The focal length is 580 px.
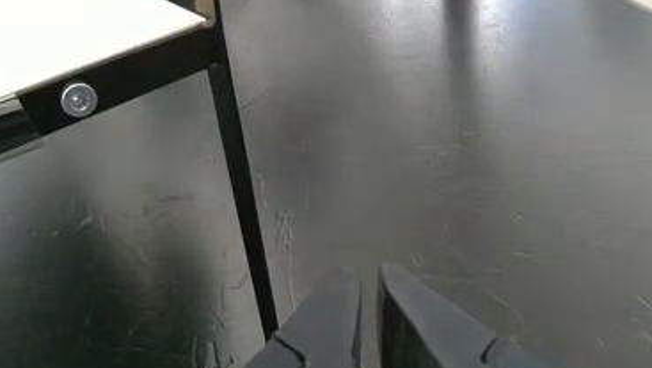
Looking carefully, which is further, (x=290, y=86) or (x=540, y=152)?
(x=290, y=86)

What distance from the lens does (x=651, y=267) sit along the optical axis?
0.803 feet

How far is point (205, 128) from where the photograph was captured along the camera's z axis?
0.38m

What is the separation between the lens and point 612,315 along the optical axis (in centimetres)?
22.8

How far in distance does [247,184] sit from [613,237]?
7.14 inches

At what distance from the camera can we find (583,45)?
411mm

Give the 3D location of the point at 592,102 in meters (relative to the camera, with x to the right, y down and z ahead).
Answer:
(0.162, -0.050, 0.353)

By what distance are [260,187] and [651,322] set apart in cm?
19.7

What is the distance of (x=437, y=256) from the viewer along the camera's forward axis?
264mm

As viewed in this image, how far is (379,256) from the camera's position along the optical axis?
268mm

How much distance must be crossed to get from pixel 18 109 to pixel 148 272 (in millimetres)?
172

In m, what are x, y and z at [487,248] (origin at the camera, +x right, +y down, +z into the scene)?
(0.074, 0.029, 0.265)

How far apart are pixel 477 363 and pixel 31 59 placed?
115 mm

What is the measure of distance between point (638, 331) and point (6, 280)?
28.7cm

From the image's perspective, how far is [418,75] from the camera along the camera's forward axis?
404 millimetres

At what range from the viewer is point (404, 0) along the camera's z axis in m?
0.52

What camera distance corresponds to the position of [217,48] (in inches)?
5.39

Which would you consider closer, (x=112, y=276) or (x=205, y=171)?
(x=112, y=276)

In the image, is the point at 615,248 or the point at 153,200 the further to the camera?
the point at 153,200

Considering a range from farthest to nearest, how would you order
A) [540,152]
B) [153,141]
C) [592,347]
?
1. [153,141]
2. [540,152]
3. [592,347]

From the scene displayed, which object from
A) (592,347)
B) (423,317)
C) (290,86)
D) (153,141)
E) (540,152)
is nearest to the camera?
(423,317)

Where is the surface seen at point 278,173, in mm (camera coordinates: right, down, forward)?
(-28, -6, 330)

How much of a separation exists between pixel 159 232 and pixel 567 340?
0.658 ft
